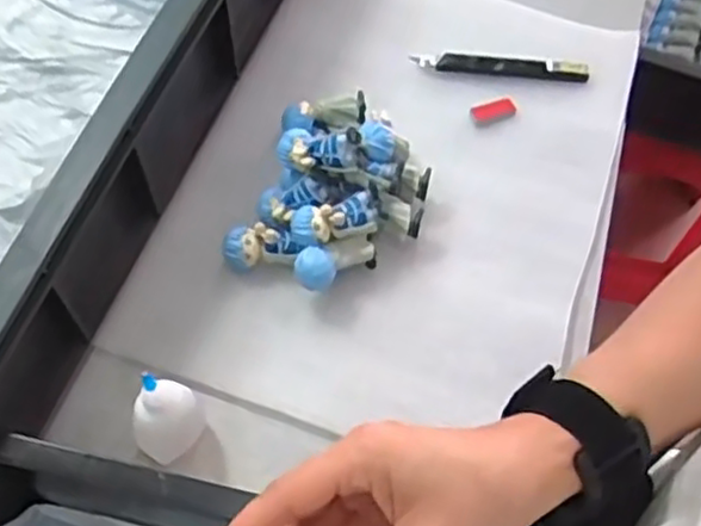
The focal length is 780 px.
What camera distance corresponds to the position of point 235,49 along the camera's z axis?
592mm

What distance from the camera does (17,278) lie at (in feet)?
1.316

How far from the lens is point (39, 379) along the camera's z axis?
493 mm

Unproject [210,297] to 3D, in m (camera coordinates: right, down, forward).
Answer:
(-0.098, 0.025, 0.536)

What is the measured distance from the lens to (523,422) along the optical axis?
1.037 ft

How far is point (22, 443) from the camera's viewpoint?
385 millimetres

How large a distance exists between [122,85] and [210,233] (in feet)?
0.453

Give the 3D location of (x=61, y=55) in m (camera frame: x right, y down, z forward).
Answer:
(-0.229, -0.161, 0.619)

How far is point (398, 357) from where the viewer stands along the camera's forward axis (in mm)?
521

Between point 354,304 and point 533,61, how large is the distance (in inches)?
10.22

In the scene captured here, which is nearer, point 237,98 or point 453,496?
point 453,496

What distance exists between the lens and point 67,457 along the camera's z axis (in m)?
0.386

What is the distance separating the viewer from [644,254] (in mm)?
1301

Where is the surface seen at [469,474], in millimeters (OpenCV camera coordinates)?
(44, 80, 290)

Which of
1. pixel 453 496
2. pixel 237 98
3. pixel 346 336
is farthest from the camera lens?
pixel 237 98

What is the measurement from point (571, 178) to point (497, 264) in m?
0.097

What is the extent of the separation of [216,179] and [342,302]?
152mm

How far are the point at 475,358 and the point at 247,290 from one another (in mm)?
162

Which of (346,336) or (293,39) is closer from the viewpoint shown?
(346,336)

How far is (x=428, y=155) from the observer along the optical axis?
604mm

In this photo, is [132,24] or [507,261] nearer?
[507,261]

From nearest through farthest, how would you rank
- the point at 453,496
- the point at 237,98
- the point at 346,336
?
the point at 453,496 < the point at 346,336 < the point at 237,98

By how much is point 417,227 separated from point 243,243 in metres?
0.122
